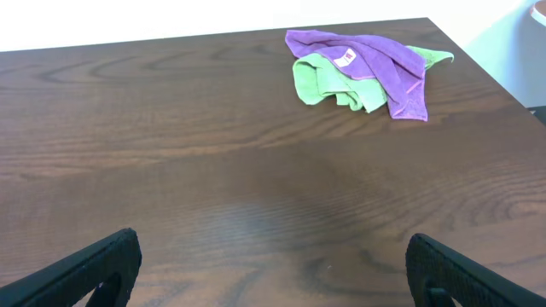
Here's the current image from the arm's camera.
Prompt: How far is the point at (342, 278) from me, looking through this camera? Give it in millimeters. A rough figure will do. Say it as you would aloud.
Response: Three hundred twenty millimetres.

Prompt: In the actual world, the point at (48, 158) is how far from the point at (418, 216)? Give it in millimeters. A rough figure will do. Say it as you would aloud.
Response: Five hundred forty-two millimetres.

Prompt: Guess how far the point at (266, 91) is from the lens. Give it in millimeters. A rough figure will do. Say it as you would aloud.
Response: Five hundred sixteen millimetres.

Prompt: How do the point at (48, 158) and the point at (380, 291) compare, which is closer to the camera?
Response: The point at (380, 291).

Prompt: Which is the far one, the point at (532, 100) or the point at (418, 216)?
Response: The point at (532, 100).

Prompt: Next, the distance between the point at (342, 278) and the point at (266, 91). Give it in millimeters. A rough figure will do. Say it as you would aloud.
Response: Three hundred thirty-eight millimetres.

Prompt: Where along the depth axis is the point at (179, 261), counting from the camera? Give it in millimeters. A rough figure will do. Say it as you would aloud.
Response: Three hundred twenty-nine millimetres.

